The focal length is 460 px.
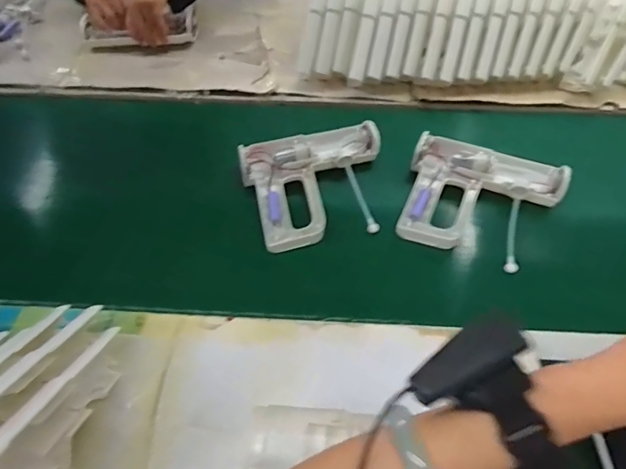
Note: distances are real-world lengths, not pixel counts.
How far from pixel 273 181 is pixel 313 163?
65mm

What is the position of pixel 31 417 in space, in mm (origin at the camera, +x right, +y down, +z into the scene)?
(-231, 150, 371)

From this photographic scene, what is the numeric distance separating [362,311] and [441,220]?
0.171 m

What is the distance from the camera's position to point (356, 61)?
76.8 cm

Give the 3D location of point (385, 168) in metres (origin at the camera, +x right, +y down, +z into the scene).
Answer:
(0.116, -0.106, 0.748)

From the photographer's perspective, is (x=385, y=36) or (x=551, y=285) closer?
(x=551, y=285)

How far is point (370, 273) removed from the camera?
2.149ft

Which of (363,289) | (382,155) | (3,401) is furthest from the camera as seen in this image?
(382,155)

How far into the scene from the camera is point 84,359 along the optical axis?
0.458 meters

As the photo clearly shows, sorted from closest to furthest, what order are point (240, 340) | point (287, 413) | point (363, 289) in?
point (287, 413) → point (240, 340) → point (363, 289)

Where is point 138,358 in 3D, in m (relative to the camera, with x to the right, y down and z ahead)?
(-0.207, 0.148, 0.541)

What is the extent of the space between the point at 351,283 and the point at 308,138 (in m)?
0.237

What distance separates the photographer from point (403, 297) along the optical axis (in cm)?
67.5

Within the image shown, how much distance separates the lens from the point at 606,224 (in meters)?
0.663

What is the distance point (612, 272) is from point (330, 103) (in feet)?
1.677

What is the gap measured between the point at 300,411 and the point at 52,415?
233mm

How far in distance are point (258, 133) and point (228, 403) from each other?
1.682ft

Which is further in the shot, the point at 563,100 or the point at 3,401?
the point at 563,100

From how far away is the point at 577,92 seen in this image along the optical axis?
0.828 meters

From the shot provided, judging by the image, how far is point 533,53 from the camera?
78.5 centimetres

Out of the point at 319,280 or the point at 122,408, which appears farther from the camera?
the point at 319,280

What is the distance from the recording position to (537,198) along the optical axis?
0.668 meters

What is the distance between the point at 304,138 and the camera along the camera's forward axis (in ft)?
2.374
